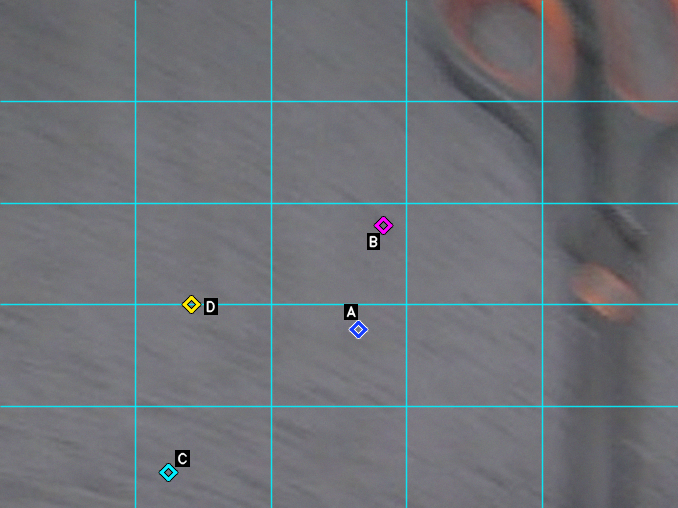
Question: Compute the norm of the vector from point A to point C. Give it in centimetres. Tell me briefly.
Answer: Straight-line distance, point A to point C: 5.8 centimeters.

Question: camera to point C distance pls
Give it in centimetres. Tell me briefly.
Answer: Seen from the camera, point C lies at a depth of 28.3 centimeters.

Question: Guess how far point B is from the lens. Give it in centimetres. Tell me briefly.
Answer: Point B has a depth from the camera of 31.2 centimeters.

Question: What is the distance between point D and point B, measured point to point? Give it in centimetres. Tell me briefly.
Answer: The estimated distance from point B to point D is 5.3 centimeters.

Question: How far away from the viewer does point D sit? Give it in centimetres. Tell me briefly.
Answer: Seen from the camera, point D lies at a depth of 30.2 centimeters.

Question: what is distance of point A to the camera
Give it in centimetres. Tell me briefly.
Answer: Relative to the camera, point A sits at a depth of 29.9 centimeters.

